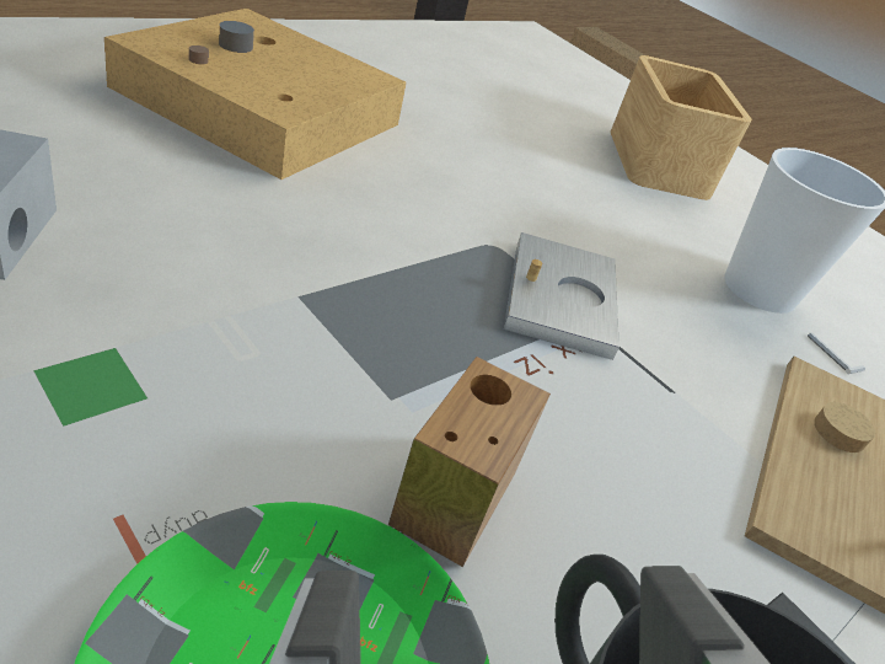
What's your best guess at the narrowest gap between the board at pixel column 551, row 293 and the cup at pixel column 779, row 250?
10.0 centimeters
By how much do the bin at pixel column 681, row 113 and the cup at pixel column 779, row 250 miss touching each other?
10.1 centimeters
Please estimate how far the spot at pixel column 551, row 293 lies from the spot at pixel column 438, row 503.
22.0 centimeters
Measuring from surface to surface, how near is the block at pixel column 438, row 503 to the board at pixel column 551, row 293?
10.9 centimeters
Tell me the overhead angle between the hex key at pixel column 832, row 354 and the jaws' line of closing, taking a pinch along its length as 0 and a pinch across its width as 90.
66°
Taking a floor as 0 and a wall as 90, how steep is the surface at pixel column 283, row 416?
0°
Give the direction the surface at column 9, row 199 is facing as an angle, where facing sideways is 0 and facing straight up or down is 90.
0°
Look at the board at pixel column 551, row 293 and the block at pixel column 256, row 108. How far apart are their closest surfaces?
17.1 centimeters
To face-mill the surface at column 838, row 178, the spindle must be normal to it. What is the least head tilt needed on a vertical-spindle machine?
83°
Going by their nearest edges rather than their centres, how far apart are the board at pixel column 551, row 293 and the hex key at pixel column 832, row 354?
15.4 centimeters
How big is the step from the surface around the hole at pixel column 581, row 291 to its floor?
0.6 centimeters
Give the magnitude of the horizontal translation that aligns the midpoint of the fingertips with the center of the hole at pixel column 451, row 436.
13.7 centimeters
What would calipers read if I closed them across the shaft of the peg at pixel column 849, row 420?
3.2 centimeters
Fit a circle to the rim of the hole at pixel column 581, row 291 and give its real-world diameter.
3.4 centimeters
